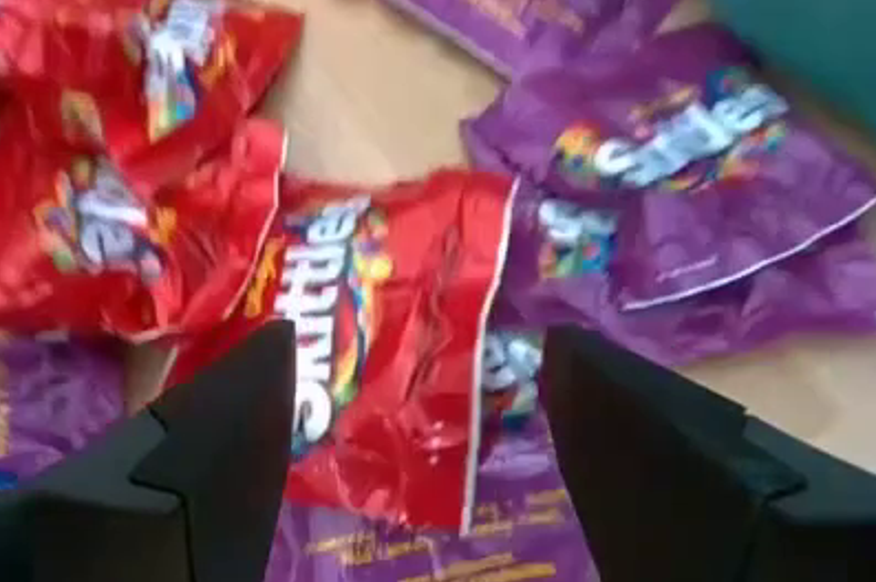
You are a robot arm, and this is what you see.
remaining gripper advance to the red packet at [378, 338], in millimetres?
around 21 millimetres
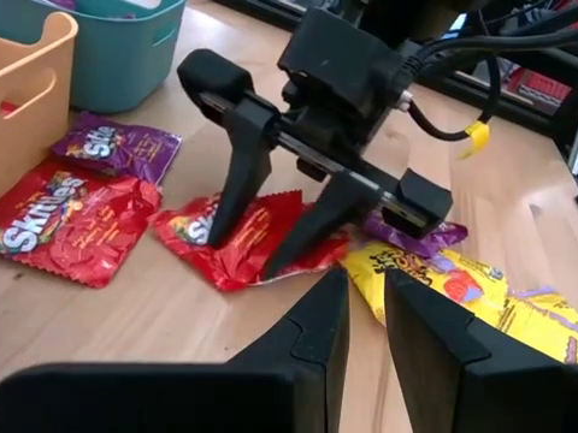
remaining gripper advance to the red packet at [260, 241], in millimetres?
around 124 millimetres
